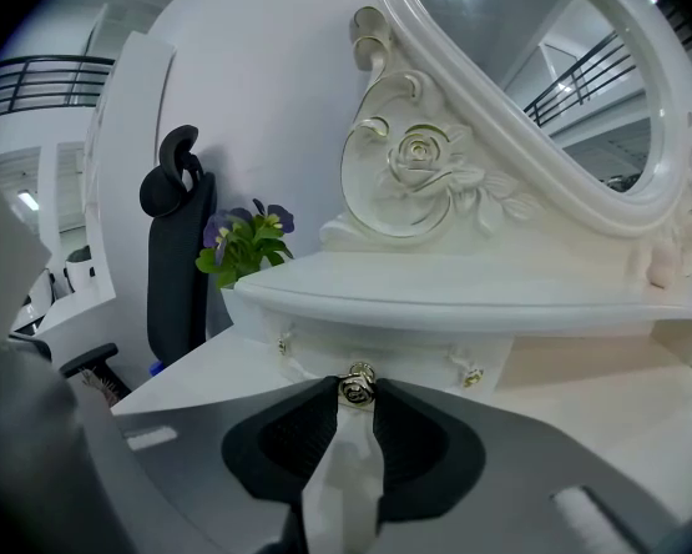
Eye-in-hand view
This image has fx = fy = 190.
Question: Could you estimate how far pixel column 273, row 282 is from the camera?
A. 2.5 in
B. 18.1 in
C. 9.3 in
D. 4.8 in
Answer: D.

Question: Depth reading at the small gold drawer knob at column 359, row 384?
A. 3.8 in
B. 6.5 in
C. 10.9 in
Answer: A.

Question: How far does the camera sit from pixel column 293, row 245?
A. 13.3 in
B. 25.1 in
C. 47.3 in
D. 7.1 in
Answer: A.

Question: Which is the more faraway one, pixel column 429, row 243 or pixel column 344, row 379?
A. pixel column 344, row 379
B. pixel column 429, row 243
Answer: B.

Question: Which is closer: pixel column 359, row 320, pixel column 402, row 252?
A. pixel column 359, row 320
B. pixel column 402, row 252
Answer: A.

